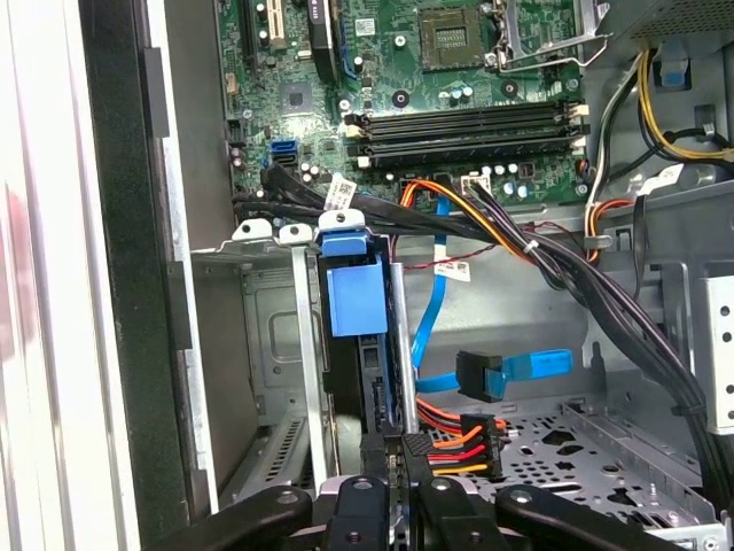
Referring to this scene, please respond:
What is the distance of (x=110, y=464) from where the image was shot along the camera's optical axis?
0.337 metres

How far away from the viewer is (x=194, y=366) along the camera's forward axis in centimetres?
16.4

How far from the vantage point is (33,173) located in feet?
1.086

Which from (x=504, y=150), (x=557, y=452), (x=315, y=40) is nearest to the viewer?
(x=315, y=40)

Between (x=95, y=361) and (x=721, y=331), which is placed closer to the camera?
(x=721, y=331)

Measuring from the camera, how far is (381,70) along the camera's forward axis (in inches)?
12.20

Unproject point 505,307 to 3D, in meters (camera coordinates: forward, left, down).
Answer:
(0.332, -0.103, 0.019)

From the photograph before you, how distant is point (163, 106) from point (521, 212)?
238mm

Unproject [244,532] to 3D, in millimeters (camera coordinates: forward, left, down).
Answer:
(93, 25, 52)

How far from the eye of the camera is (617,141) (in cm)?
31.8

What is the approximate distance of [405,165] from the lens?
0.306 meters

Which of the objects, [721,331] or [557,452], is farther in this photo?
[557,452]

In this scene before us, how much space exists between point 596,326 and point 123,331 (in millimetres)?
251

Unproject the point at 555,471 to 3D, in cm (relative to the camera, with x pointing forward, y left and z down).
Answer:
(24.2, -10.2, 10.2)

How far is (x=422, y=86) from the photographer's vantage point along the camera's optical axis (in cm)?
31.0

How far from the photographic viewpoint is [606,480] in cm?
22.5

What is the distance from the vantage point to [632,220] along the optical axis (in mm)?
262

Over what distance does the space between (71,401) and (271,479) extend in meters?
0.205

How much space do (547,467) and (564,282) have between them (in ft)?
0.333

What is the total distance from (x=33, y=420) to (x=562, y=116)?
436mm

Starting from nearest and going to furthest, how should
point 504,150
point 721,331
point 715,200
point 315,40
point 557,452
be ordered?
point 721,331
point 715,200
point 315,40
point 557,452
point 504,150

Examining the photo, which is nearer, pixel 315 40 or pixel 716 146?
pixel 315 40

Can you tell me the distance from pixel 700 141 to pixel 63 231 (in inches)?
18.28
